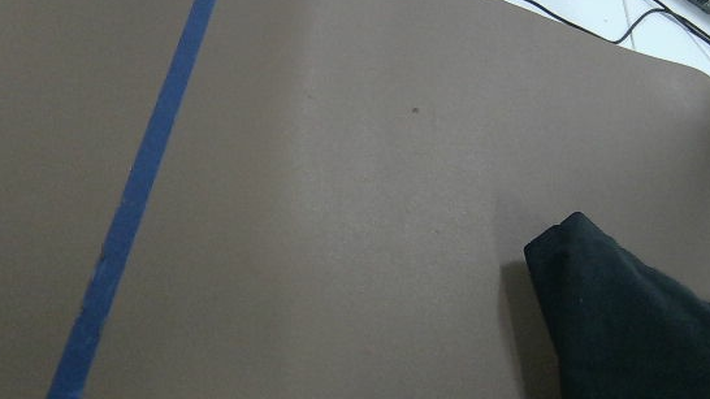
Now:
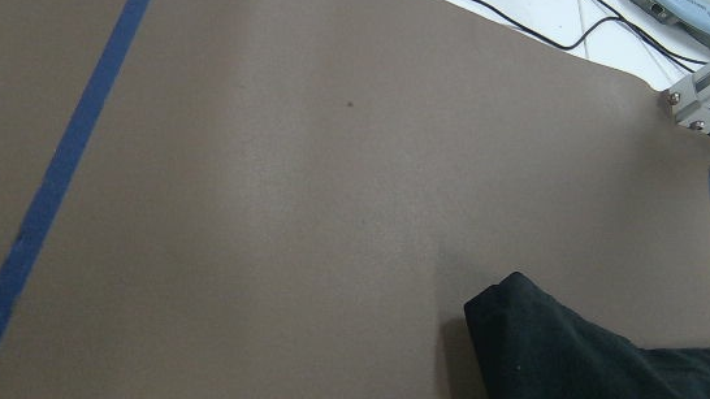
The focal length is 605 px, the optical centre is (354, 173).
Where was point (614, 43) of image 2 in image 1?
[661, 35]
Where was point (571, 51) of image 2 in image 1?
[621, 45]
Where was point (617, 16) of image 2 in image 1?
[661, 7]
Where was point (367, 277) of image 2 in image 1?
[445, 288]
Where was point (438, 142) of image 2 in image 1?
[505, 145]
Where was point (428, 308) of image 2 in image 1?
[509, 319]
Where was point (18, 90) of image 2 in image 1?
[91, 108]
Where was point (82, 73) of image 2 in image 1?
[151, 89]
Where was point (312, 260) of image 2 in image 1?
[390, 272]
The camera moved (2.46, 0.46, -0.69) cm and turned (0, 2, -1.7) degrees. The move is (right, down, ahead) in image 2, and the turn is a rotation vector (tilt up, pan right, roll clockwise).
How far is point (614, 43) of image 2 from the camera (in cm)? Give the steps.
Match in image 1: (661, 35)
Lens distortion: small
Corrected for the turn = (661, 35) rotated by (0, -2, 1.7) degrees = (639, 46)
Disparity in x = 639 - 614 = 25 px
Pixels from centre = 639 - 354 = 285 px
Depth = (focal length * move right - pixels from centre * move ahead) / disparity = (605 * 2.46 - 285 * (-0.69)) / 25 = (1488.3 - (-196.65)) / 25 = 1684.95 / 25 = 67.4 cm
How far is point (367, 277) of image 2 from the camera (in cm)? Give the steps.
Match in image 1: (445, 288)
Lens distortion: small
Corrected for the turn = (445, 288) rotated by (0, -2, 1.7) degrees = (420, 290)
Disparity in x = 420 - 367 = 53 px
Pixels from centre = 420 - 354 = 66 px
Depth = (focal length * move right - pixels from centre * move ahead) / disparity = (605 * 2.46 - 66 * (-0.69)) / 53 = (1488.3 - (-45.54)) / 53 = 1533.84 / 53 = 28.9 cm
